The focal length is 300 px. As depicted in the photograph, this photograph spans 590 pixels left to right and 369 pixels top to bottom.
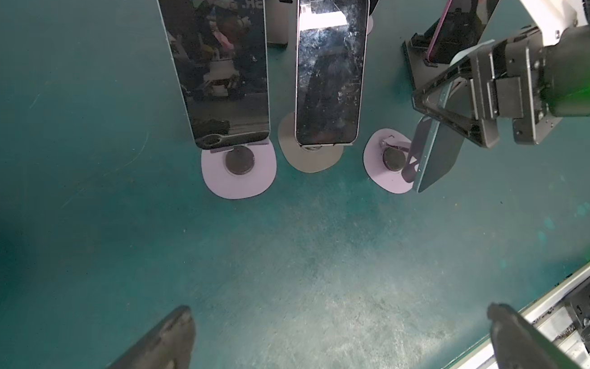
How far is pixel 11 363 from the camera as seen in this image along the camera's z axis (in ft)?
0.998

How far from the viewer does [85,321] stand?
317mm

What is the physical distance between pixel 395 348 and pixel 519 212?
0.862ft

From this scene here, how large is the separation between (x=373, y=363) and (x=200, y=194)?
254 mm

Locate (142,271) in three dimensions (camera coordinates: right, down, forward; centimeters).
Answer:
(-14.5, 7.7, 33.2)

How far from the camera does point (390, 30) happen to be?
46.1 cm

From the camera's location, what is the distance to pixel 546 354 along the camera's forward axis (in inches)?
2.69

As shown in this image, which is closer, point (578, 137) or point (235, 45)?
point (235, 45)

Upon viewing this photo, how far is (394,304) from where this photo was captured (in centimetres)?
35.6

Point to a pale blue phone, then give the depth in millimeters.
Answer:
(437,159), 292 millimeters

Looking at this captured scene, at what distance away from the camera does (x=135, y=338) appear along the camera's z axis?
1.045 ft

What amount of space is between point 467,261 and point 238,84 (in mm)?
345

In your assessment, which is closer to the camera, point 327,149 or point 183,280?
point 183,280

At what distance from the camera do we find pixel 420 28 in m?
0.473

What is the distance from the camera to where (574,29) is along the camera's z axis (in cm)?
16.1

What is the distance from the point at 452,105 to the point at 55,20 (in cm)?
45.2

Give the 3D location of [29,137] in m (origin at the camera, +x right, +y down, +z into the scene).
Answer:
(-0.264, -0.047, 0.348)

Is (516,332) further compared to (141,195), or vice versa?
(141,195)
